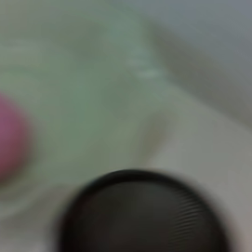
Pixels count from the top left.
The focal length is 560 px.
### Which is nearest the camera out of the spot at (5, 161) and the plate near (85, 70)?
The spot at (5, 161), it seems.

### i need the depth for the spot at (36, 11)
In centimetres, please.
About 45.0 centimetres.

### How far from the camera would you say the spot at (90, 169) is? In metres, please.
0.389 metres from the camera.

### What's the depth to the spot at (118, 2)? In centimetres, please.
I'd estimate 41.7 centimetres.

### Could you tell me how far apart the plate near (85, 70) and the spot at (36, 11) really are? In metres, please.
Roughly 0.062 metres in a straight line.

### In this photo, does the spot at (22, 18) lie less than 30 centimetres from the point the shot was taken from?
no

